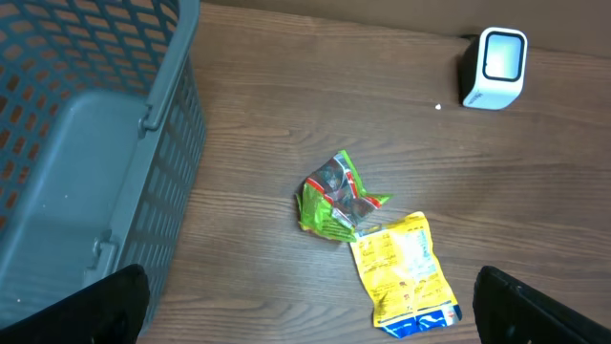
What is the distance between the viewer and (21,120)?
418mm

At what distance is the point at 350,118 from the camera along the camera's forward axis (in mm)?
570

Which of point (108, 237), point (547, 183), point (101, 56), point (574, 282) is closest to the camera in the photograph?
point (108, 237)

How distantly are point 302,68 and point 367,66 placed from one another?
0.13m

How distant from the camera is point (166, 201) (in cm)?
35.1

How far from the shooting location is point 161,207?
1.101 ft

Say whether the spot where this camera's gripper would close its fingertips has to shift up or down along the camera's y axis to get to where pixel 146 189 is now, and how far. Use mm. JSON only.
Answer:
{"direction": "up", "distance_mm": 20}

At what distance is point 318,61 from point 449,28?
281mm

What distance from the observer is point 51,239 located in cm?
44.6

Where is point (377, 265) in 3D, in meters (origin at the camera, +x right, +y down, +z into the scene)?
(0.110, 0.145, 0.487)

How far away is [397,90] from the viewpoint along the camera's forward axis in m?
0.59

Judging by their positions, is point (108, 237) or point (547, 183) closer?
point (108, 237)

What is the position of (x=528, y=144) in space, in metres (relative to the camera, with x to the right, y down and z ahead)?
(0.423, -0.054, 0.588)

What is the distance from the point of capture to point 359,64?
605mm

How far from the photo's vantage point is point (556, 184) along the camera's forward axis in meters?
0.57

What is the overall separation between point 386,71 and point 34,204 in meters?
0.63

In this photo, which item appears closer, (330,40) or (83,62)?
(83,62)

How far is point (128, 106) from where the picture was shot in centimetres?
51.4

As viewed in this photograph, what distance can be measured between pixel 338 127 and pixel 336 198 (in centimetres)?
14.7

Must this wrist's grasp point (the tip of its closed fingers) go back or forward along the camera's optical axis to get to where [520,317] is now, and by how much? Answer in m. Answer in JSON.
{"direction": "back", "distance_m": 0.025}

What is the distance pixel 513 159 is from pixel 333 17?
0.44 metres

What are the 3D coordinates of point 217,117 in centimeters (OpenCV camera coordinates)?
(-15.9, -9.9, 54.8)

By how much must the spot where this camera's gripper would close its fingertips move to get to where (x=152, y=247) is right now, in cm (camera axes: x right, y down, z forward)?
(-16.8, 4.7, 24.1)

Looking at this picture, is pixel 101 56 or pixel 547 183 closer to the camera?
pixel 101 56

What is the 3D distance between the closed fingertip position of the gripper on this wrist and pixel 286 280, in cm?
41.0

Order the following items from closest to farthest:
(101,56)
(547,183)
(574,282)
(101,56), (574,282), (547,183)

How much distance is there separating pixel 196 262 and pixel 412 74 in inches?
20.54
